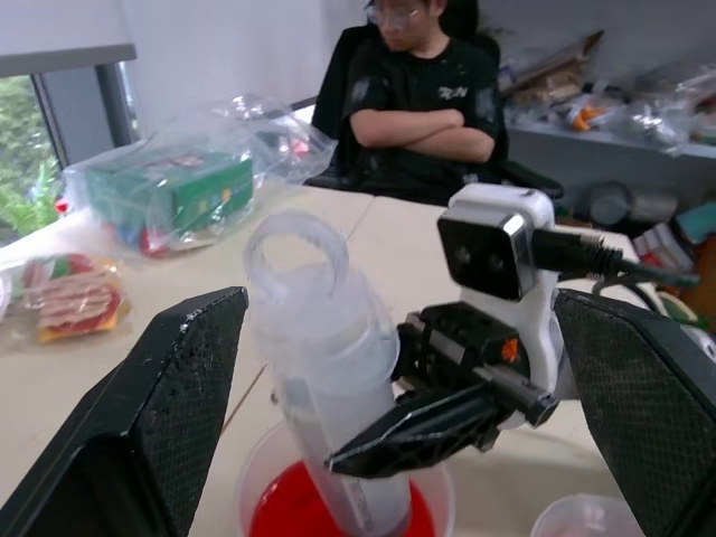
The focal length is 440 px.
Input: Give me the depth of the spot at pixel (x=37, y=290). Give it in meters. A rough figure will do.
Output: ~0.40 meters
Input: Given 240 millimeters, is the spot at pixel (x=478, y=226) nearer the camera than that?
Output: yes
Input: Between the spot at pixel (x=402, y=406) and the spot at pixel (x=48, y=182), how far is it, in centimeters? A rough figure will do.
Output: ~103 centimeters
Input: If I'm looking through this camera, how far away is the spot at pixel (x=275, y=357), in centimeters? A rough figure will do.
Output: ~15 centimeters
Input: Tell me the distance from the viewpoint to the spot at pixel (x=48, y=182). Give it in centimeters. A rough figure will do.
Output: ~91 centimeters
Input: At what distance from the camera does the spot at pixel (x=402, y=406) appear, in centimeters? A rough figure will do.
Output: ~16 centimeters
